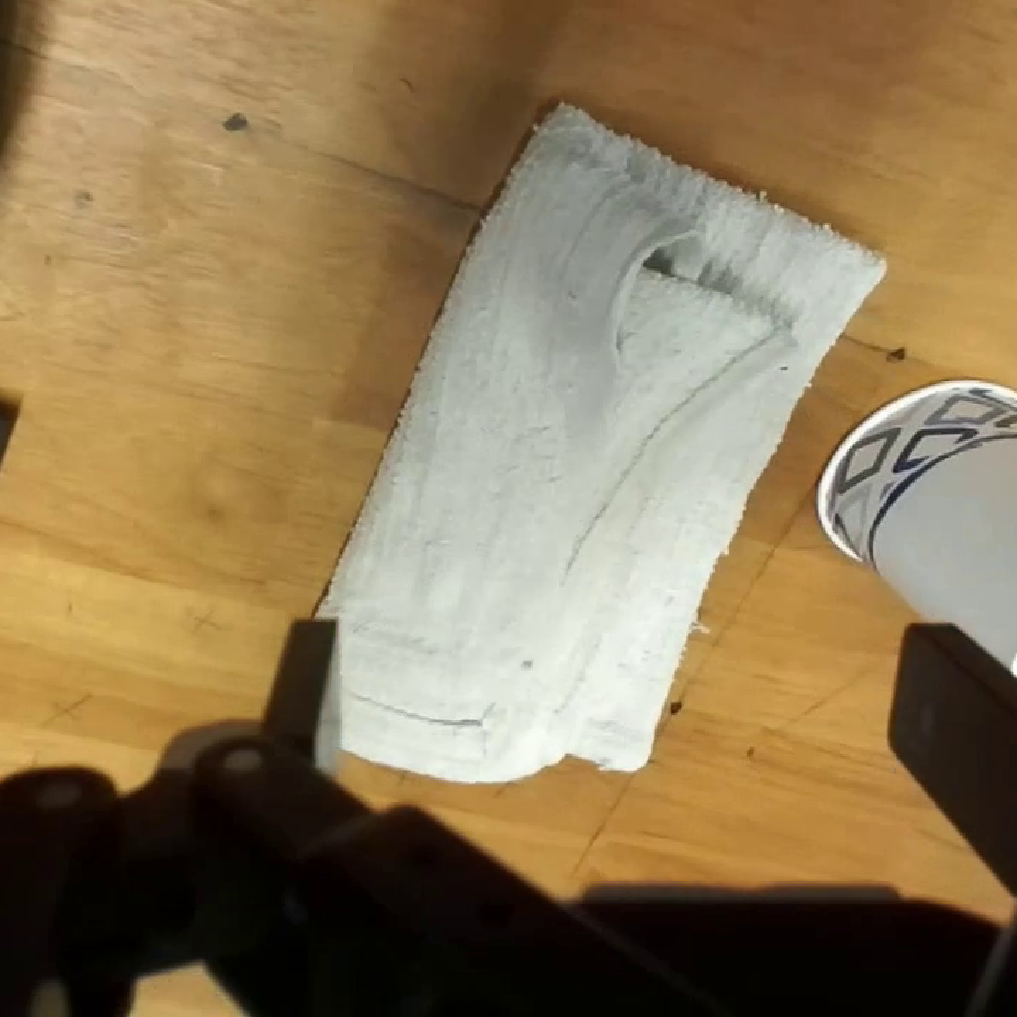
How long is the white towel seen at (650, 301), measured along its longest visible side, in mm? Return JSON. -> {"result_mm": 220}
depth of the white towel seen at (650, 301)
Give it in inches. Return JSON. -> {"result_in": 10.8}
